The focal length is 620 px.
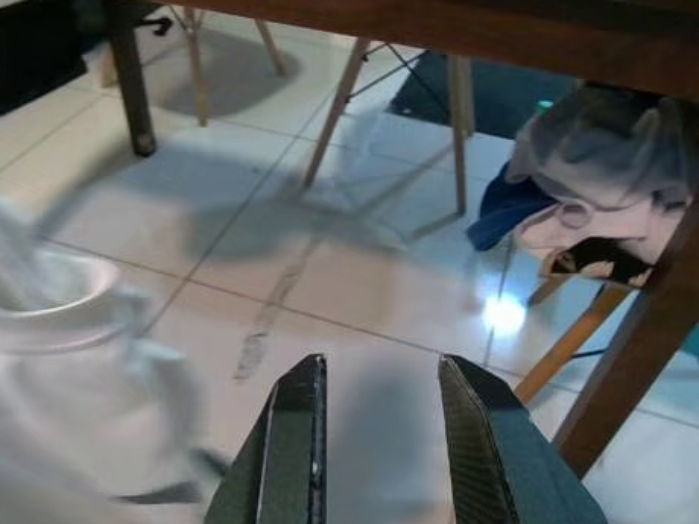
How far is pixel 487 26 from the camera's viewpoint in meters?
0.43

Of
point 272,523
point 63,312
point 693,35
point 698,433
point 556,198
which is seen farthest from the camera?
point 698,433

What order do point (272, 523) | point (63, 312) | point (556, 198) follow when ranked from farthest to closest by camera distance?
point (556, 198), point (63, 312), point (272, 523)

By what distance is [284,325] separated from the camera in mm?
1087

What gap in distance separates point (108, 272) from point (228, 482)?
0.17 m

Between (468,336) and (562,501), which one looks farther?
(468,336)

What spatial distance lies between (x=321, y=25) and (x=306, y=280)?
74.5 cm

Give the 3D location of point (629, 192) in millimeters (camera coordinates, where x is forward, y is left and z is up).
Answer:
(618, -277, 69)

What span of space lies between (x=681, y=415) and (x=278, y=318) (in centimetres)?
69.3

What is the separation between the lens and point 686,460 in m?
0.94

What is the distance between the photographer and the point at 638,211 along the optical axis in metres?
0.62

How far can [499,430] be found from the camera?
8.2 cm

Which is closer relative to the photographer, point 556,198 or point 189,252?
point 556,198

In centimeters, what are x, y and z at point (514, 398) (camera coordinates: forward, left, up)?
(9.1, -2.5, -2.0)

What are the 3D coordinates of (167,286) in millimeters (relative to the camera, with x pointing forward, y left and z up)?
(1137, 338, -46)

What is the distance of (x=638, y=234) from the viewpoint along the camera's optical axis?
61.5 cm

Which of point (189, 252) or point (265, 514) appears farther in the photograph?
point (189, 252)

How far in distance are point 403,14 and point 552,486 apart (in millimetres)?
418

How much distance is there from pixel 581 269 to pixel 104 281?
0.53m

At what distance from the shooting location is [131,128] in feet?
4.54

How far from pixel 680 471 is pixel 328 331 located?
593 millimetres

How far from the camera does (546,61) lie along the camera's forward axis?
1.424 feet

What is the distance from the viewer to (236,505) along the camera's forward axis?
0.235ft
